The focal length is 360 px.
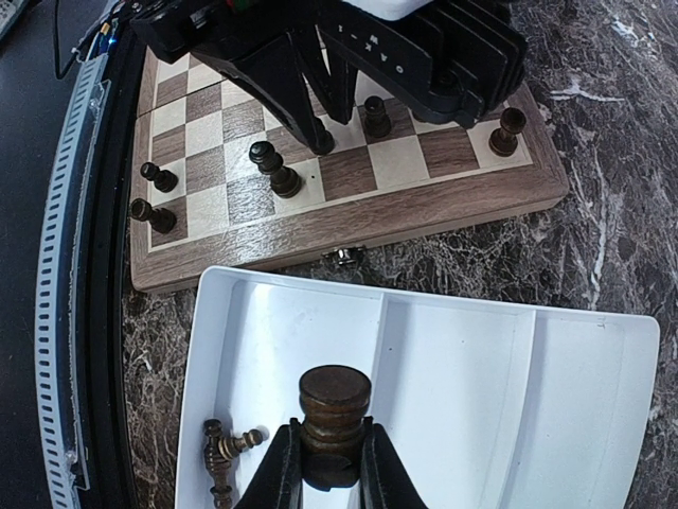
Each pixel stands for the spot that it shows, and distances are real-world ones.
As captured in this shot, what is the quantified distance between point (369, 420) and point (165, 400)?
0.649 feet

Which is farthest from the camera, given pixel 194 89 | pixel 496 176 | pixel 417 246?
pixel 194 89

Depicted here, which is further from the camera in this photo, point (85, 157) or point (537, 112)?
point (85, 157)

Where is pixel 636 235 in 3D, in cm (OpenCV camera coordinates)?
(20.8, -1.3, 18.5)

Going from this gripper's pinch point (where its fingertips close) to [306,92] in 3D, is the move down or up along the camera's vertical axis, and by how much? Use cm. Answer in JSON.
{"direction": "up", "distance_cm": 12.3}

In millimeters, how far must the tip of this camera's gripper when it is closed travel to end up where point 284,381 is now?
125

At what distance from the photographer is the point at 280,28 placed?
0.371ft

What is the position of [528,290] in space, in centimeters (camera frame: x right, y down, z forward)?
(12.0, 2.1, 19.6)

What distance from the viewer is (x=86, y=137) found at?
0.983 ft

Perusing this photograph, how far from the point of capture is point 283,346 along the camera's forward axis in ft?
0.713

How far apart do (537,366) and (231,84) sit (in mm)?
278

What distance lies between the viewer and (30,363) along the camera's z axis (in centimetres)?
26.1

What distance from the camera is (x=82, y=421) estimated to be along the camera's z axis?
0.776 feet

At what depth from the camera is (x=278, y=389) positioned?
0.212 m

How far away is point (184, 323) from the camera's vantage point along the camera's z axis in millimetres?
236

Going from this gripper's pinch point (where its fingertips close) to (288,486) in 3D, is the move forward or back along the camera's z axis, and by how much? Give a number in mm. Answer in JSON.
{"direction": "back", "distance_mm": 27}

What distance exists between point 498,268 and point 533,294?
0.027m

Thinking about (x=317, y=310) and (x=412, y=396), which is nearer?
(x=412, y=396)

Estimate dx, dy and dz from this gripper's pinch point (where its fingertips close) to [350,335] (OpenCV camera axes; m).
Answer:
(0.012, -0.005, 0.117)

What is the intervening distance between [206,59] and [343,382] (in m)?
0.141

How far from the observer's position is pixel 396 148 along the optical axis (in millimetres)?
205

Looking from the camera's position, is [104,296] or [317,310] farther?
[104,296]

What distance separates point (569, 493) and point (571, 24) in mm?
362

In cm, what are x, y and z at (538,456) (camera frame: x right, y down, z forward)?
(12.6, 12.1, 17.0)

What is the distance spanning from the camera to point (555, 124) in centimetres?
21.2

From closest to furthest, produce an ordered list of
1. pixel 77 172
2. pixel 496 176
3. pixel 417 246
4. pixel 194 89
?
pixel 496 176, pixel 417 246, pixel 194 89, pixel 77 172

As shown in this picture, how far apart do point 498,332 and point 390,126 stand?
0.136m
